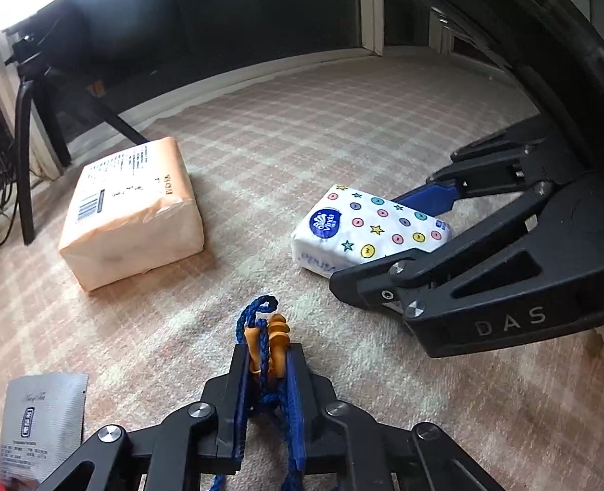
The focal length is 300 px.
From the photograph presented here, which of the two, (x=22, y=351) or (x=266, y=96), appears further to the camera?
(x=266, y=96)

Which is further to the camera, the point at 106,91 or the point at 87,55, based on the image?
the point at 106,91

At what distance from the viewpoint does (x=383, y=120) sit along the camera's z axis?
1.063ft

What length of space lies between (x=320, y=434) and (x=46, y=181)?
42.9 centimetres

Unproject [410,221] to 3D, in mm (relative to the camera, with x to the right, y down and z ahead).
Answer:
(52, -12, 136)

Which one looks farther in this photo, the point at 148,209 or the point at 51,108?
the point at 51,108

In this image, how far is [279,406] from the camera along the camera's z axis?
10.4cm

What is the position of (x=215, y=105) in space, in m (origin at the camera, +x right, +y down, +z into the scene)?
(-0.122, -0.213, 0.394)

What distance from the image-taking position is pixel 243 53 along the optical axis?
48.6cm

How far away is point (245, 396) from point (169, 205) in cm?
10.5

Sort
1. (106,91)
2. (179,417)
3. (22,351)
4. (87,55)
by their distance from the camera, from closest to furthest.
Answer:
(179,417)
(22,351)
(87,55)
(106,91)

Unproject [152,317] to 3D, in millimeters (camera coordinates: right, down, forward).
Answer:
(-79, 37, 140)

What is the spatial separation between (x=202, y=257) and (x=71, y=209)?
0.304 ft

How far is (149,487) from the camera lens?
3.9 centimetres

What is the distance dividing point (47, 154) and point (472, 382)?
466mm

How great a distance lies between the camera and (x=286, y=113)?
0.342 m

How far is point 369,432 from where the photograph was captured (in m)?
0.064

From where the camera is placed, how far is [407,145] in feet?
0.899

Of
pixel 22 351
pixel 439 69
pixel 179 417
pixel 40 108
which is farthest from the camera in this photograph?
pixel 439 69

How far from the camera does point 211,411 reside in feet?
0.226

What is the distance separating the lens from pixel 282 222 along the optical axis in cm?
19.1

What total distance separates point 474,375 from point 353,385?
2.42 inches
